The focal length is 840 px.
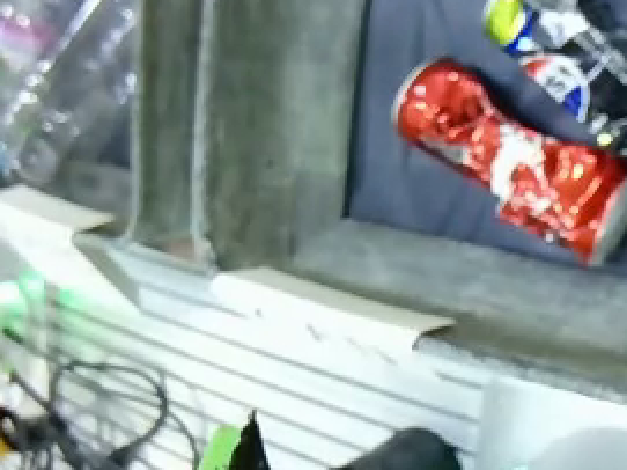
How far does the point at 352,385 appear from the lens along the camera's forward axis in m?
0.726

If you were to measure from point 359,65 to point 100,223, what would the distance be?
21.0 centimetres

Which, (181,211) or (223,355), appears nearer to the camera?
(181,211)

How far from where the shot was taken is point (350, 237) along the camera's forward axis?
51.0 cm

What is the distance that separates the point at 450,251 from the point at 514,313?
0.060m

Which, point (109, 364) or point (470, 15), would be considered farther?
point (109, 364)

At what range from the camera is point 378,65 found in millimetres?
498

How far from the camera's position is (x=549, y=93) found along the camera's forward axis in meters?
0.432

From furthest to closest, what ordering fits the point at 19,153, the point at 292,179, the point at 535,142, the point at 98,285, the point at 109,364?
the point at 109,364
the point at 19,153
the point at 98,285
the point at 292,179
the point at 535,142

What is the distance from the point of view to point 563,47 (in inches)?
15.03

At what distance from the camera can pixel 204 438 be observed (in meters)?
0.855

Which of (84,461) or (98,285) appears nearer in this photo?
(98,285)

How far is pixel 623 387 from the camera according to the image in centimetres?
32.5

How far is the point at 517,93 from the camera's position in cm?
44.5

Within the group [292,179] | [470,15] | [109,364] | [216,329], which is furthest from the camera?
[109,364]

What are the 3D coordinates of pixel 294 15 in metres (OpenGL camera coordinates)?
(-0.013, 0.130, -0.493)

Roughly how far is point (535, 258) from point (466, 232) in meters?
0.046

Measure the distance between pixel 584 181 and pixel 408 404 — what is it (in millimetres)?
357

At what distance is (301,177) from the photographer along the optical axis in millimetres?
517

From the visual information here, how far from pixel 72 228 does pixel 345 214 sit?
0.623 feet

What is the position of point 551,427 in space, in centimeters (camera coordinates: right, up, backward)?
(17.6, -14.5, -60.5)

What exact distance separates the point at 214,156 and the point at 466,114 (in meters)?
0.143

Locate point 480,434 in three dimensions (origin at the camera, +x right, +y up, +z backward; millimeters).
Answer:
(130, -160, -655)
